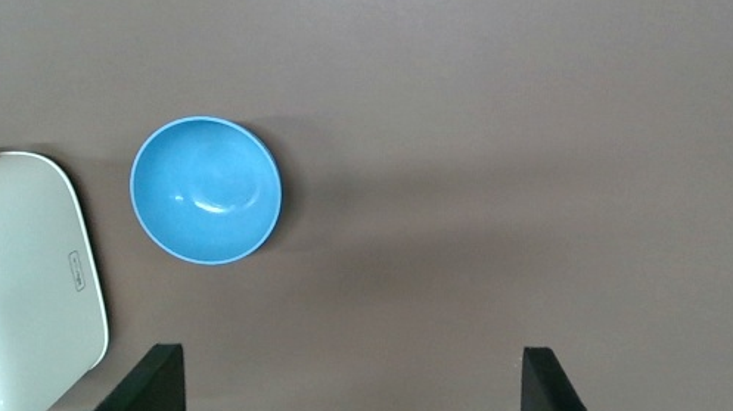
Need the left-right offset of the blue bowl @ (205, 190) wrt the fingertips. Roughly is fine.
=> Maybe 0.17 meters left.
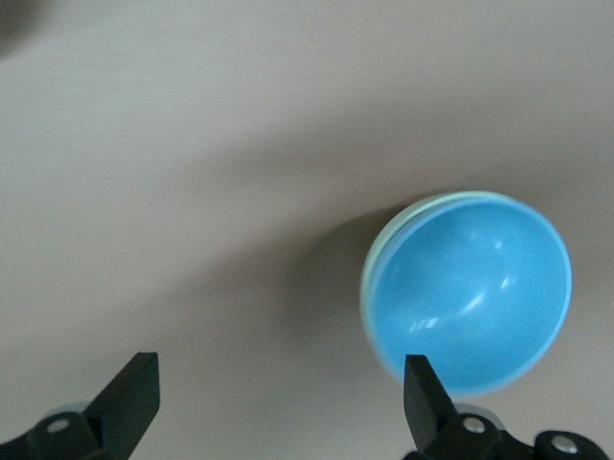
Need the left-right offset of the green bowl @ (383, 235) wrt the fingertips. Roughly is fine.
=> Maybe 0.06 meters right.
